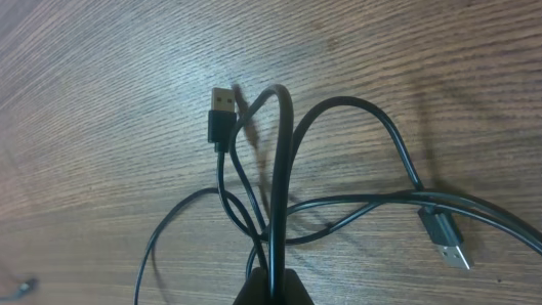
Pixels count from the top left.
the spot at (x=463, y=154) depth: 13.6 cm
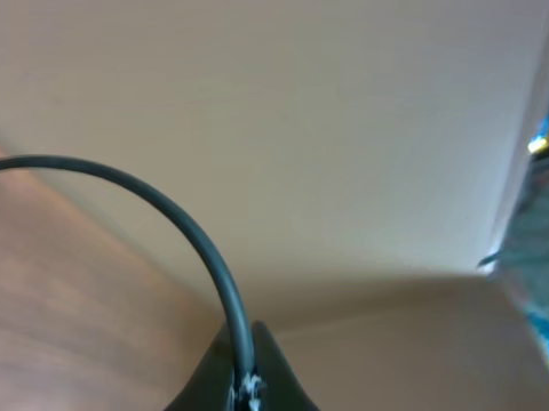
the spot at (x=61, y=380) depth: 48.5 cm
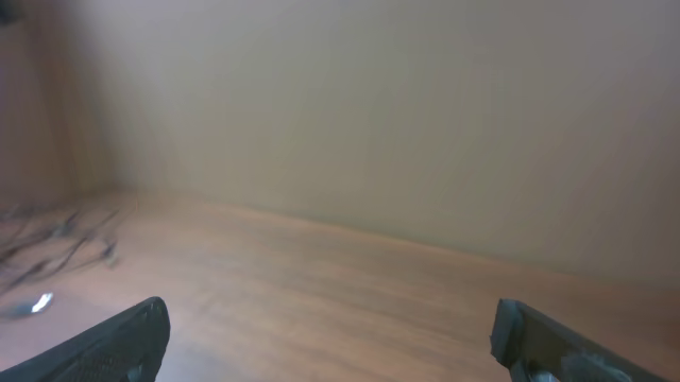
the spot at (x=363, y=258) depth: 61.9 cm
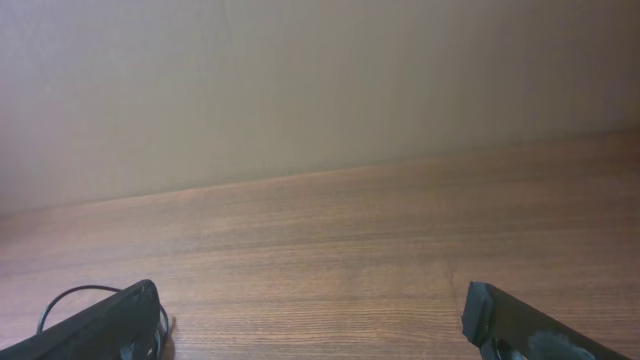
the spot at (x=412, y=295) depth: 32.2 cm
